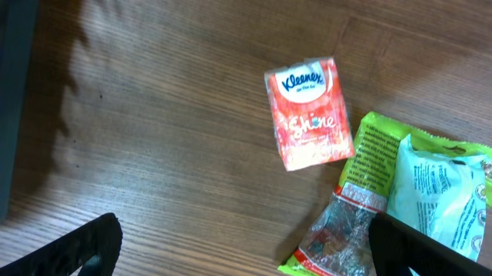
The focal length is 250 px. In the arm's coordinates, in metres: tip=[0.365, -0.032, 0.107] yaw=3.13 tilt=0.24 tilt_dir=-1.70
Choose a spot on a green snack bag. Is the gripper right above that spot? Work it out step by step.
Green snack bag: at (332, 253)
Going straight down, the gripper lands at: (241, 147)
Offset right in the picture ≈ 0.079 m
Offset up in the picture ≈ -0.089 m
Picture right, in the arm's axes = (cos(yaw), sin(yaw)) = (cos(3.13), sin(3.13)) = (-1.000, 0.012)
Picture up, in the arm's axes = (-sin(yaw), cos(yaw)) = (-0.012, -1.000)
Move = offset right × picture right + offset up × picture up = 0.079 × (-1.000, 0.012) + (-0.089) × (-0.012, -1.000) = (-0.078, 0.090) m
New position = tip + move = (0.365, -0.032) + (-0.078, 0.090) = (0.287, 0.058) m
Length of the move = √((-0.078)² + 0.090²) = 0.119 m
Lined up (within 0.02 m)? 0.119 ≥ 0.02, so no
